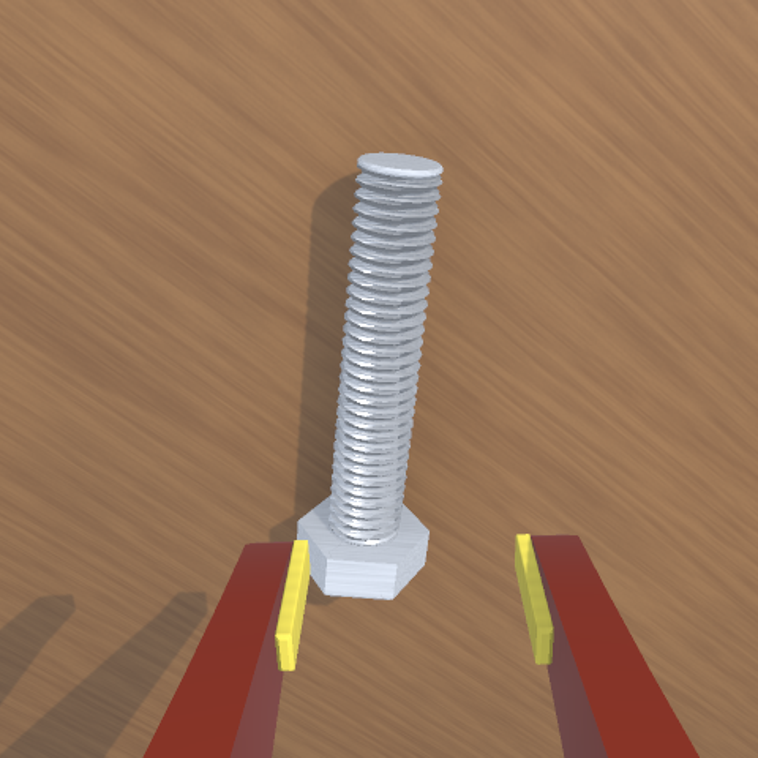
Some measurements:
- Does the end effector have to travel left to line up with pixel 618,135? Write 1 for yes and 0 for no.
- 0
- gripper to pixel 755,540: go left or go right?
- Hmm, right.
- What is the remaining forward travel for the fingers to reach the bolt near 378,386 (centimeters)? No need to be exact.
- Around 9 cm forward.
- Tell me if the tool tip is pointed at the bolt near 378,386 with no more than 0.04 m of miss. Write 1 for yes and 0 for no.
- 1
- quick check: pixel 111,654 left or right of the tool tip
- Confirmed: left.
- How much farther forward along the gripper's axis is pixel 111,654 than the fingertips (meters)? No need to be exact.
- Approximately 0.12 m.
